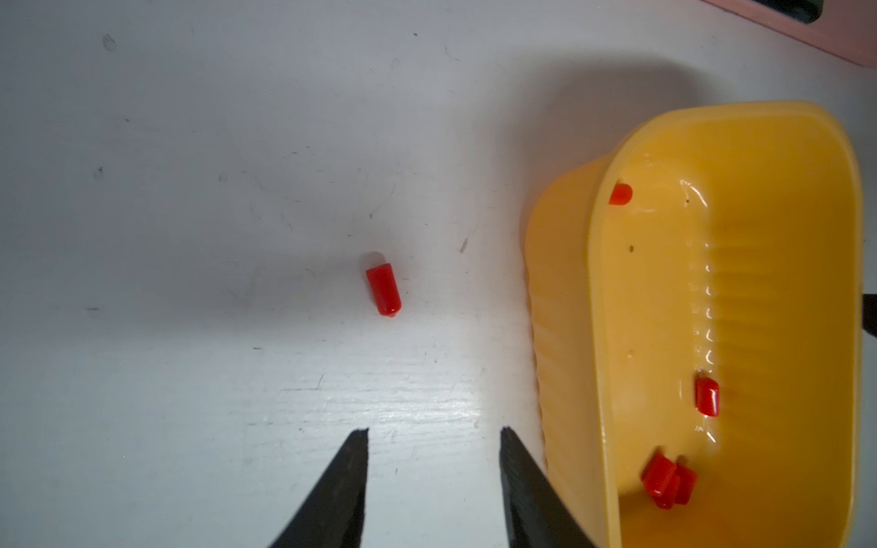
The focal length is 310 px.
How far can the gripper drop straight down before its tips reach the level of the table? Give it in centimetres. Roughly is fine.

7 centimetres

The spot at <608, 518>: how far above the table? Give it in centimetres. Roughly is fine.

7 centimetres

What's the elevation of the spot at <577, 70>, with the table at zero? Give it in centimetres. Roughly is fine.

0 centimetres

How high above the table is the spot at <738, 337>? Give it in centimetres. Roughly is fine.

2 centimetres

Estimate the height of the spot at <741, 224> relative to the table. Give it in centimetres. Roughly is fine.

2 centimetres

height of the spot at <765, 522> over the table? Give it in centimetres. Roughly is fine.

4 centimetres

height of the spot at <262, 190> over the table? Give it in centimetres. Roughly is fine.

0 centimetres

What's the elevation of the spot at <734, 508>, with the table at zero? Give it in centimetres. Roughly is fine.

3 centimetres

